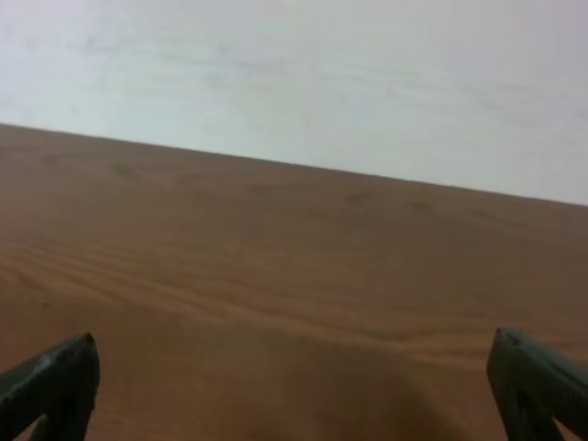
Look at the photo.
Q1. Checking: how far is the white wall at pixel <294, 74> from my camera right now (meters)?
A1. Maybe 0.538 m.

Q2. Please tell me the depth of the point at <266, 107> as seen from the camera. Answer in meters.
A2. Looks like 0.565 m.

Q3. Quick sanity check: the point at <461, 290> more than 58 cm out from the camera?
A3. no

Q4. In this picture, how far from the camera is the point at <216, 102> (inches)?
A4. Close to 22.6 in.

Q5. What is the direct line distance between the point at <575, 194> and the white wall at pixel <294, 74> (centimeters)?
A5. About 42.5 cm.

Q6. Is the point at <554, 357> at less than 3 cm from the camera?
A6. no

